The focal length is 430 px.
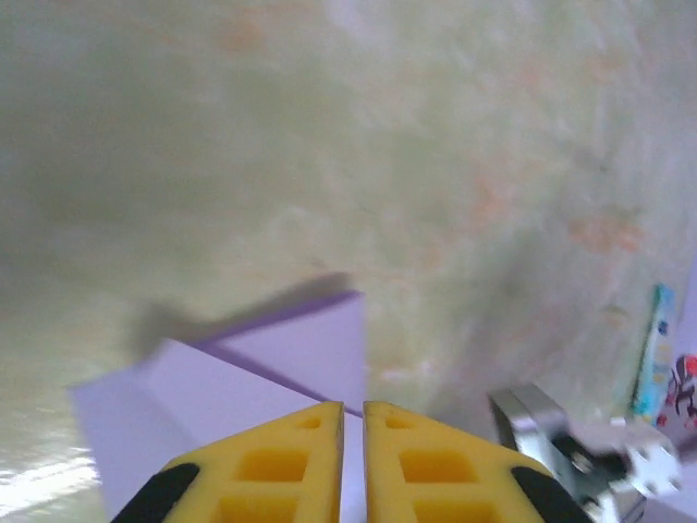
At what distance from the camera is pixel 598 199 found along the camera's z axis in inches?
12.73

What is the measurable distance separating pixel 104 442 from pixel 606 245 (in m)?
0.370

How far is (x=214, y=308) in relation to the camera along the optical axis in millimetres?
135

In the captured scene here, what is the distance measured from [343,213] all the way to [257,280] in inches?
1.68

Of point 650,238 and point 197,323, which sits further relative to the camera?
point 650,238

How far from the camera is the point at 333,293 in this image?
0.548 feet

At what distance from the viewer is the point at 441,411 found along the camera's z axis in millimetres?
232

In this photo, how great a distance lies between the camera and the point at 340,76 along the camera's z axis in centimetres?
15.1

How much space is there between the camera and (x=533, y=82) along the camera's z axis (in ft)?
0.771

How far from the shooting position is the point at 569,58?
0.841 feet

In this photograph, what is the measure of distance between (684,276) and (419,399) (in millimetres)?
534

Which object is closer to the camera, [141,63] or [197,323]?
[141,63]

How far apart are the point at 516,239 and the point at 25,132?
0.234m

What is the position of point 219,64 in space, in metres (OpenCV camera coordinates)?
(-0.037, -0.057, 0.123)

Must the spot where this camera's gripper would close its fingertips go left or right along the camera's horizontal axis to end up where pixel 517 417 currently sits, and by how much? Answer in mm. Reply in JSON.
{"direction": "right", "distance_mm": 71}

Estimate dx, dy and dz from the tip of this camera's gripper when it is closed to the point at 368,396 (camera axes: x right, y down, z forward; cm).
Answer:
(0.8, 3.0, 9.5)

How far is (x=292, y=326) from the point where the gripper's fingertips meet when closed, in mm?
62

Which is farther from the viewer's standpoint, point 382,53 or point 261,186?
point 382,53

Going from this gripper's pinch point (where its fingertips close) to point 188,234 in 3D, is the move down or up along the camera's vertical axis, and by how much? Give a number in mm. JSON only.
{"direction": "up", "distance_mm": 38}

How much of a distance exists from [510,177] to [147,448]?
0.695 feet

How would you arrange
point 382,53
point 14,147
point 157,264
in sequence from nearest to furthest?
point 14,147
point 157,264
point 382,53

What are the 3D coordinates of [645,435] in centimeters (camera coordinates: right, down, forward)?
(12.0, 7.1, 17.2)

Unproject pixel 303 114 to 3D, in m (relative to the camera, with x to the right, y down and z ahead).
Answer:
(-0.015, -0.049, 0.144)

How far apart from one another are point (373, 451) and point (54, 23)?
0.115 meters

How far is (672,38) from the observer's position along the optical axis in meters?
0.369

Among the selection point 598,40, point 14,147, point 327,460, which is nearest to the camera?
point 327,460

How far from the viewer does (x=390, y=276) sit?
0.612 ft
